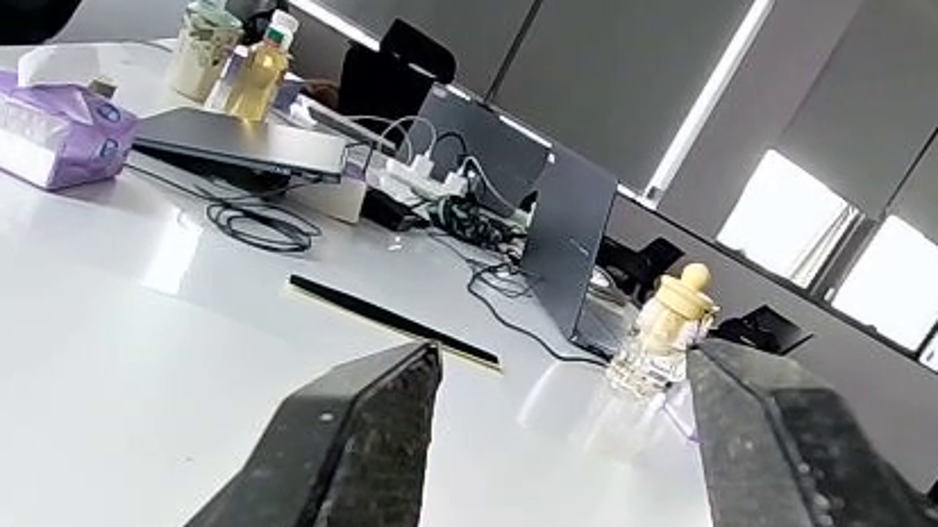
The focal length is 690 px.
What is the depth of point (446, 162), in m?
1.525
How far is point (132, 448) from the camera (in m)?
0.326
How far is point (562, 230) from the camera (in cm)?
104.0
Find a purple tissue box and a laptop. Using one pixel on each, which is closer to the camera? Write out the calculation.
Purple tissue box: pixel (55, 135), depth ~ 52.4 cm
Laptop: pixel (575, 189), depth ~ 101.9 cm
Depths: 52.4 < 101.9
Closer to the camera: purple tissue box
